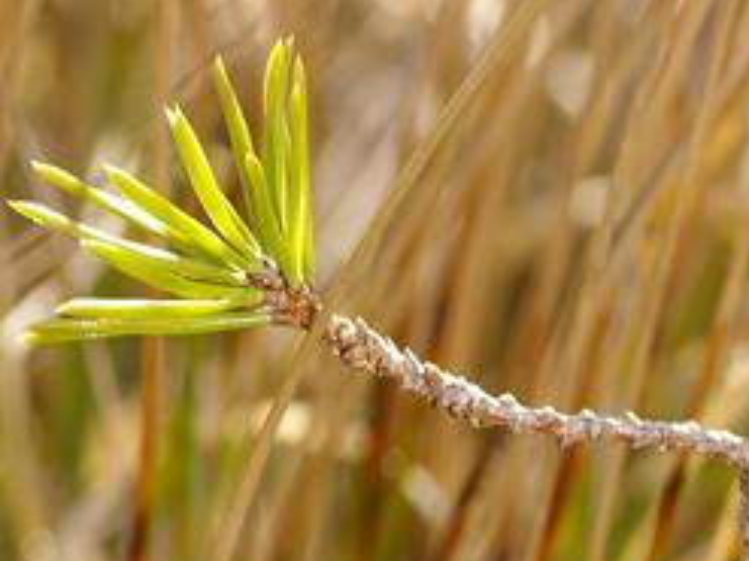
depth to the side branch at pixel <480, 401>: 12 inches
